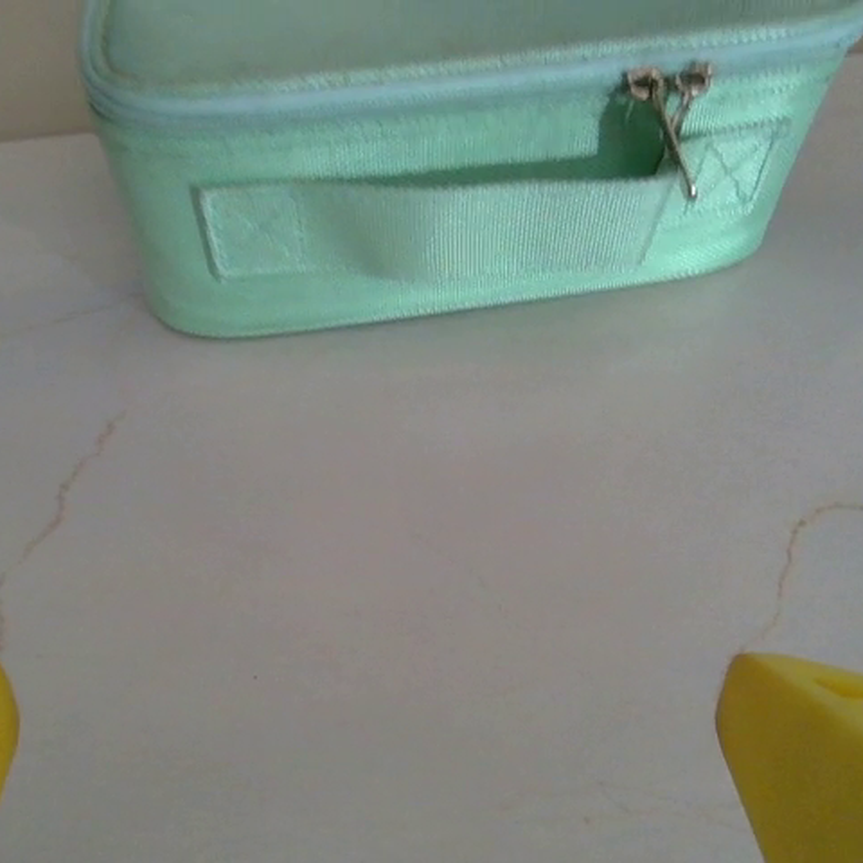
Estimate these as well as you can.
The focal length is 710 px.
1. tcp to the mint-green case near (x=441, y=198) along the approach axis, how far
Measure in cm.
15
2. left/right + up/down from the gripper axis to the mint-green case
Measure in cm.
right 2; up 4
